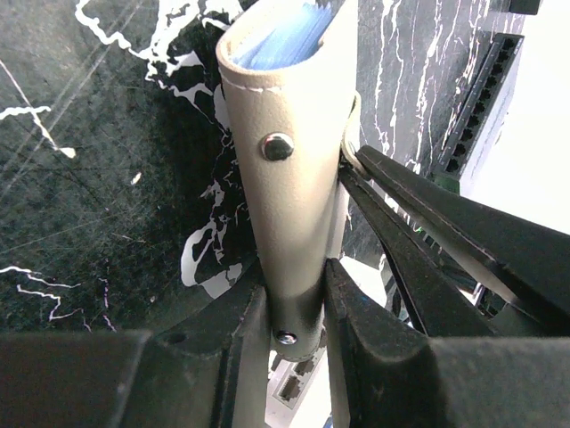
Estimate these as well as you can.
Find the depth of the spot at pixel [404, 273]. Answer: The depth is 10.2cm.
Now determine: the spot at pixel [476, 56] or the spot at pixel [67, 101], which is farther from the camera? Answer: The spot at pixel [476, 56] is more distant.
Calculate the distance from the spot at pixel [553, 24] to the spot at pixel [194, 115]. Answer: Somewhere around 56.9cm.
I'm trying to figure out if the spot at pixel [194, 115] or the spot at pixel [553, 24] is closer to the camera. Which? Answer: Going with the spot at pixel [194, 115].
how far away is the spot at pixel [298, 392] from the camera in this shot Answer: I'd say 20.0cm.
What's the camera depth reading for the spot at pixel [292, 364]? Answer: Roughly 20.7cm.
